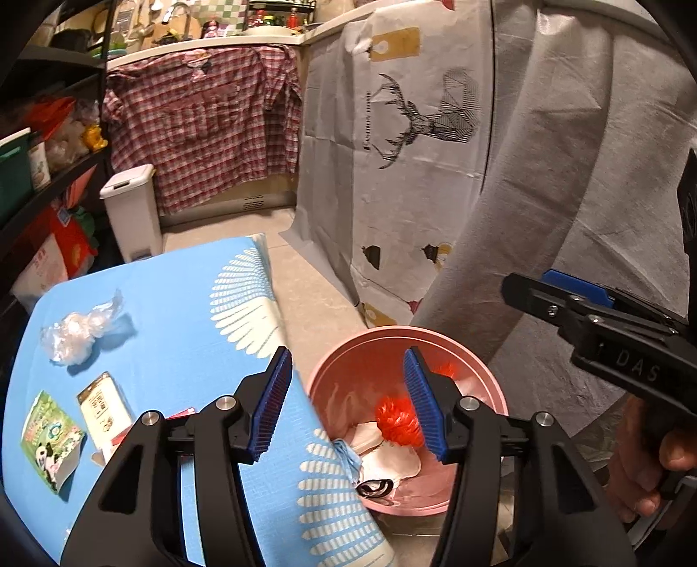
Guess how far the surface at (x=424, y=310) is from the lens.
41.0 centimetres
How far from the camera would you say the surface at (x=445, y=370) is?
36.1 centimetres
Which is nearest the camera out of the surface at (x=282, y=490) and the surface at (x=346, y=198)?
The surface at (x=282, y=490)
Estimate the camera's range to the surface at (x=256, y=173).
101.4 centimetres
